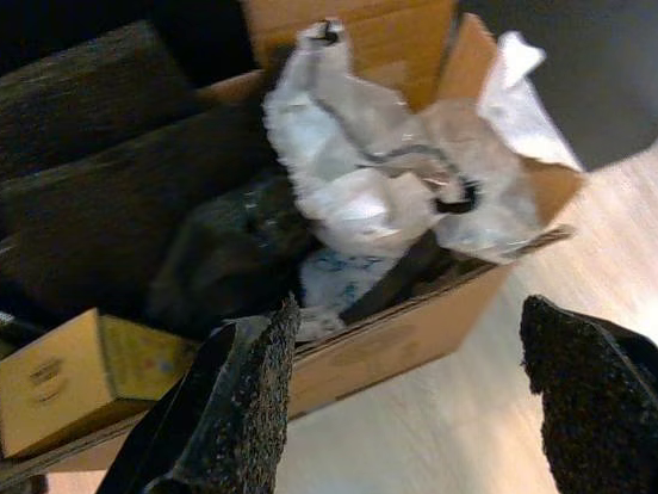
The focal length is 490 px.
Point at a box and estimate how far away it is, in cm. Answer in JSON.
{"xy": [99, 369], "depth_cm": 34.4}
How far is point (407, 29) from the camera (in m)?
0.37
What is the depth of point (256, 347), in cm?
8.2
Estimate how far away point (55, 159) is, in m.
0.32
